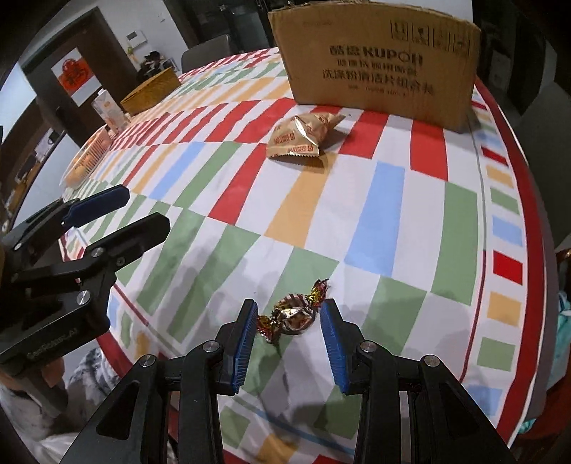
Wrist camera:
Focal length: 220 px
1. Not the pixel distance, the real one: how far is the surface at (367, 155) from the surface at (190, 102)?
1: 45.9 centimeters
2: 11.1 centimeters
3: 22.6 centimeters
1
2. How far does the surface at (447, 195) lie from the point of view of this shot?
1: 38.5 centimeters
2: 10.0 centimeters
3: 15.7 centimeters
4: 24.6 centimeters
3
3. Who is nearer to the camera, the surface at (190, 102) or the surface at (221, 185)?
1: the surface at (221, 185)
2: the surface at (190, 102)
1
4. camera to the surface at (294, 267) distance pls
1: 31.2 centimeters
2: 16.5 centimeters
2
